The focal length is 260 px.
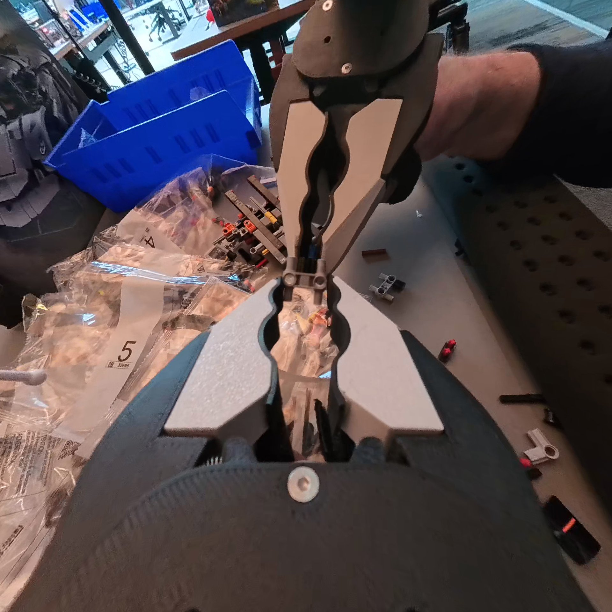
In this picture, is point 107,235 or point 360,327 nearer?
point 360,327

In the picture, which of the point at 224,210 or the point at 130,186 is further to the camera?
the point at 130,186

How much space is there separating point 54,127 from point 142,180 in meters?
0.17

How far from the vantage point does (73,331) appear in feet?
0.90

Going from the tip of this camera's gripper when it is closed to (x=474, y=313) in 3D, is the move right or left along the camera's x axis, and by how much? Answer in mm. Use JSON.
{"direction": "right", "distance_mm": 136}

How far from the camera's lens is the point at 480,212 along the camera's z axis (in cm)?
22.7

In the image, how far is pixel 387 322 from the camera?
9.8 centimetres

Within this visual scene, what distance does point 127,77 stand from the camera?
278.0 cm

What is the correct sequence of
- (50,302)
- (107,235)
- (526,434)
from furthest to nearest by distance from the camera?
(107,235) > (50,302) > (526,434)

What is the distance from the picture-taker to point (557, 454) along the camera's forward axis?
5.81 inches

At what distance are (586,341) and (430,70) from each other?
18.0 cm

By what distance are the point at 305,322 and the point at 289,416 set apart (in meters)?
0.08

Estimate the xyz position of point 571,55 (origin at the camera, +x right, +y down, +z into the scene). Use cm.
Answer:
(19.1, -18.0, 18.5)

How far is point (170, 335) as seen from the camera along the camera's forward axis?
230 mm

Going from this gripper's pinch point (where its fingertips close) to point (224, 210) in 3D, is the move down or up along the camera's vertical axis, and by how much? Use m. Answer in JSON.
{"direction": "up", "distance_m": 0.106}

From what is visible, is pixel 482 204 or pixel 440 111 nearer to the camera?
pixel 440 111

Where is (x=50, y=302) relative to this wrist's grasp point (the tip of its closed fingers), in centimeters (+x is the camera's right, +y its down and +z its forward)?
(-30.3, 1.1, 15.2)

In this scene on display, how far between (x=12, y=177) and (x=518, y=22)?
2.98 m

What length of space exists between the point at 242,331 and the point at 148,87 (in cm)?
59.3

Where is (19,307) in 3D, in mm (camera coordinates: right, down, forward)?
(-383, 2, 344)

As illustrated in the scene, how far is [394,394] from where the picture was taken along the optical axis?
7.1 cm

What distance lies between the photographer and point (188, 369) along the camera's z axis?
3.09 inches

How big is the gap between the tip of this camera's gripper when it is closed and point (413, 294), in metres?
0.12

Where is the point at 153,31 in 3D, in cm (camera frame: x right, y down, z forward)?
(-234.7, -424.0, 396.0)

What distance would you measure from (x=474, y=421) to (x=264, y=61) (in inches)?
69.33

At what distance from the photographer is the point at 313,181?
152 mm

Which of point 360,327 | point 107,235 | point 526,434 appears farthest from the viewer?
point 107,235
